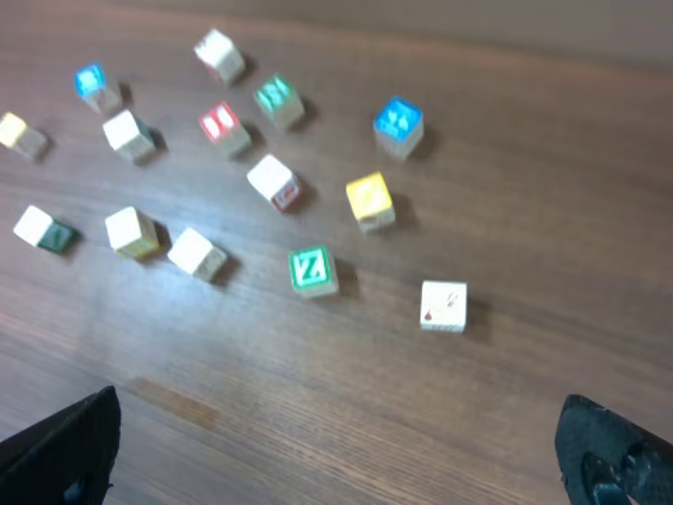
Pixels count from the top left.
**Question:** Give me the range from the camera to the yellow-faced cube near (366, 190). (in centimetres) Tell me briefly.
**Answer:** From the viewpoint of this photo, the yellow-faced cube near (366, 190) is 35.6 centimetres away.

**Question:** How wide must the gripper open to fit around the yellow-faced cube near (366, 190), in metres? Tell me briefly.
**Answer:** The real width of the yellow-faced cube near (366, 190) is roughly 0.029 metres.

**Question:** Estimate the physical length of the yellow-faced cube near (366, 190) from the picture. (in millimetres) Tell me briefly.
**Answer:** The span of the yellow-faced cube near (366, 190) along its longest direction is 41 millimetres.

